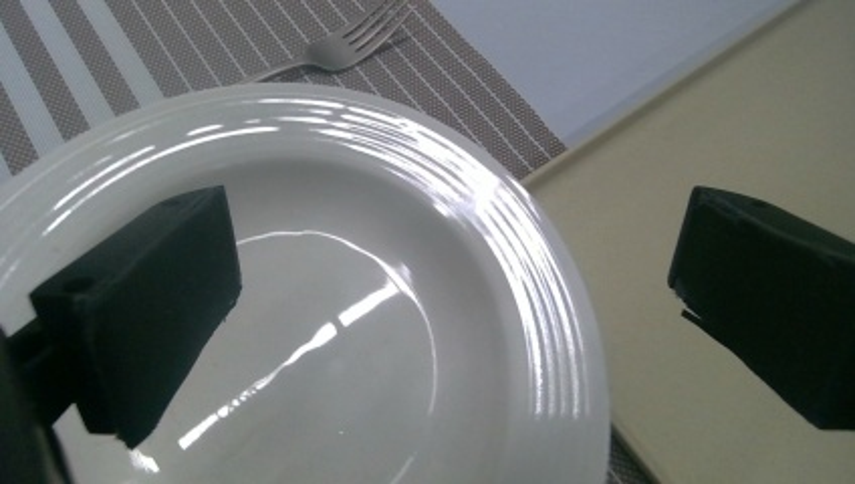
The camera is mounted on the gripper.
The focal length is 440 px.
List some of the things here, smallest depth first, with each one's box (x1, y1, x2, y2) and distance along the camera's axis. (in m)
1. white plate: [0, 85, 609, 484]; 0.173 m
2. striped placemat: [0, 0, 565, 182]; 0.205 m
3. silver fork: [242, 0, 411, 83]; 0.233 m

